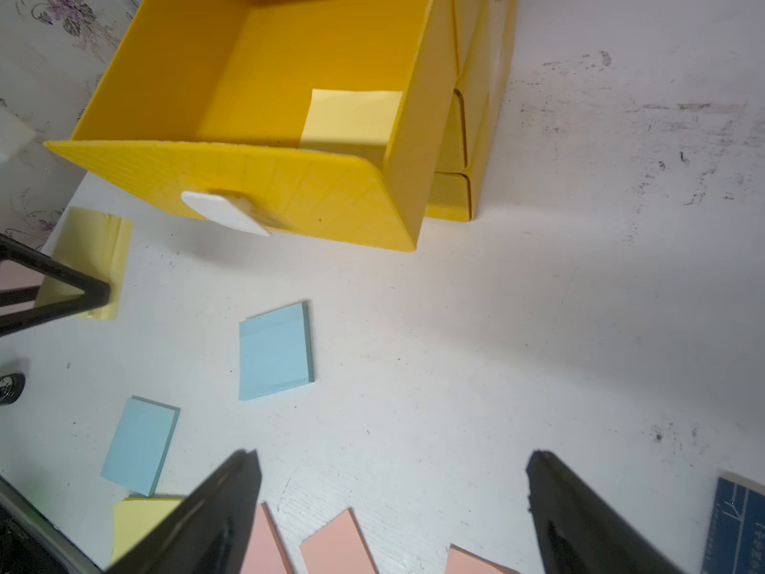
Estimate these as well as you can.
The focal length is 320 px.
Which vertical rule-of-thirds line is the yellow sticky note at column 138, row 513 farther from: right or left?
right
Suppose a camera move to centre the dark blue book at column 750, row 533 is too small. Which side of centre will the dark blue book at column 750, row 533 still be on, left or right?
right
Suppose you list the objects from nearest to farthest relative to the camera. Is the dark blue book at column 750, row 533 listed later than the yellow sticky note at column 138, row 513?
no
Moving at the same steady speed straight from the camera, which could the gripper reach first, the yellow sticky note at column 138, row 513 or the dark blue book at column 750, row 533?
the dark blue book
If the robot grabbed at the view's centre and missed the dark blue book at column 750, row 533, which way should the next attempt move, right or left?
right
